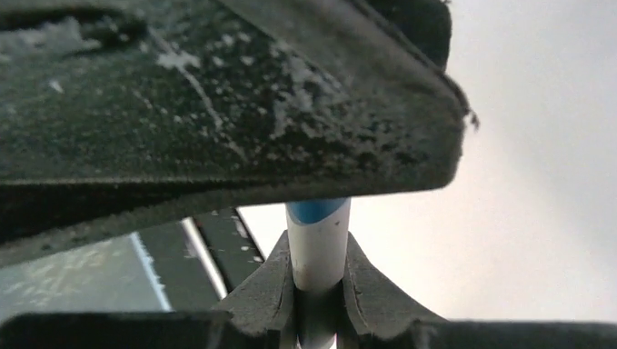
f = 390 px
[request] Camera-to-point (415, 278) range?
A. 611 mm
B. 1210 mm
C. 155 mm
D. 308 mm
[reply] D
[request] How far is point (481, 83) from where the picture was taken?
A. 601 mm
B. 305 mm
[reply] B
[request] Between point (529, 81) and point (124, 263), which is at greater depth?
A. point (124, 263)
B. point (529, 81)
[reply] A
[request] If you stretched a string from point (362, 273) straight to point (124, 263), how long would it be?
A. 204 mm
B. 99 mm
C. 420 mm
D. 48 mm
[reply] C
[request] Say whether point (564, 74) is located less than 500 mm from the camera that shot this.
A. No
B. Yes
[reply] B
[request] Checking: how far is point (362, 273) from my camera right now?
A. 56 mm
B. 97 mm
[reply] B
[request] Where along the depth axis is point (303, 209), counting from the camera?
A. 81 mm
B. 148 mm
[reply] A
